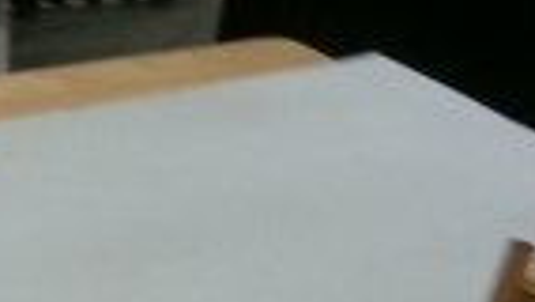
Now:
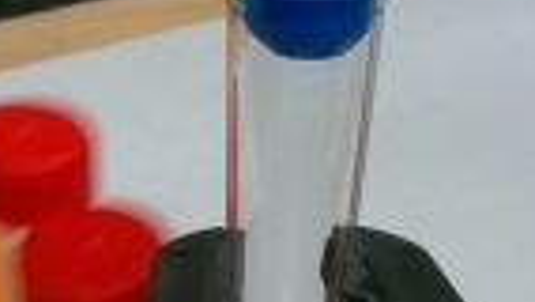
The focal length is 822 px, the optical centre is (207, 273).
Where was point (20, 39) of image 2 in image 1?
out of view
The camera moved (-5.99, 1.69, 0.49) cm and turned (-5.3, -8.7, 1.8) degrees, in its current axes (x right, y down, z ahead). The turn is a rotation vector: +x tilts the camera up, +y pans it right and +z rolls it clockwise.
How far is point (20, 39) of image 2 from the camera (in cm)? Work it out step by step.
Match in image 1: out of view, so can't triangulate
Depth by eye ≈ 46.4 cm
